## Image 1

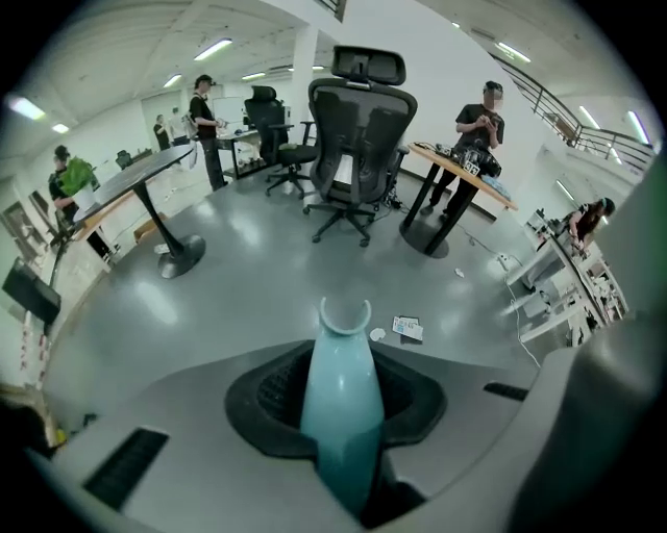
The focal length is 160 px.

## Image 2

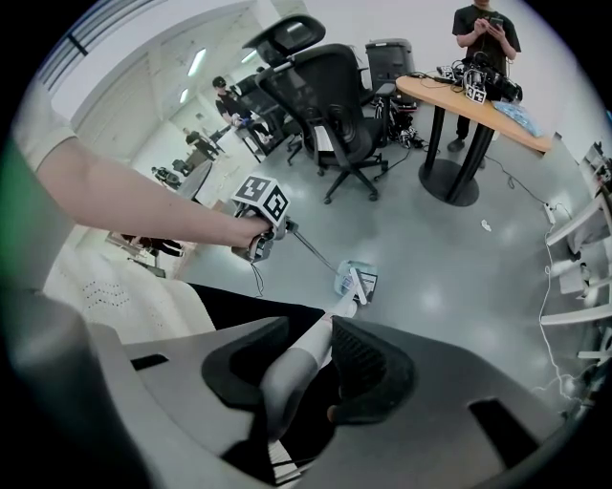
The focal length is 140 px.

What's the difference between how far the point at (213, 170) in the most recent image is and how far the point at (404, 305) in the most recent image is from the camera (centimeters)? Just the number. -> 302
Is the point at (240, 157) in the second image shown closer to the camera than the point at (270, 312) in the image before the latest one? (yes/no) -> no
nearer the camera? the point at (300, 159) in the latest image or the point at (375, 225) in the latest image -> point at (375, 225) in the latest image
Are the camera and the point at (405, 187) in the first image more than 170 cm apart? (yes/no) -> yes
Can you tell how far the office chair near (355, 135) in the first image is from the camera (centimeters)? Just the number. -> 74
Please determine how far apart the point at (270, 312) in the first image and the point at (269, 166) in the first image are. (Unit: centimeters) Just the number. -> 250
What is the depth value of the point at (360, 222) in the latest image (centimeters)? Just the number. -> 112
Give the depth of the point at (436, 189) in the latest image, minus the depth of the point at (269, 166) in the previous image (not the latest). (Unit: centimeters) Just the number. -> -132
